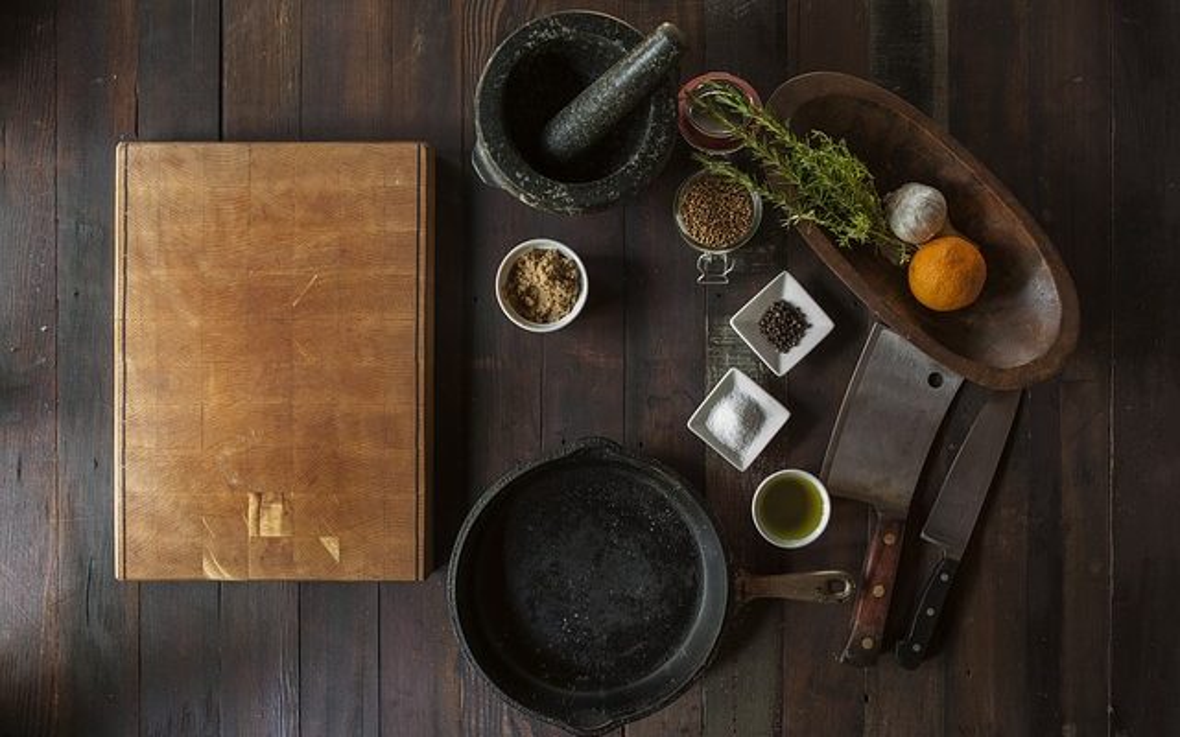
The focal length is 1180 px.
<question>Jaw opening for the green herb bunch at (801, 174)?</question>
<answer>78 mm.</answer>
<question>From this photo, how wide is the wooden oval bowl at (978, 212)?</question>
<answer>168 mm.</answer>
<question>How long is the green herb bunch at (801, 174), measured along its longest visible side?</question>
<answer>244 mm.</answer>
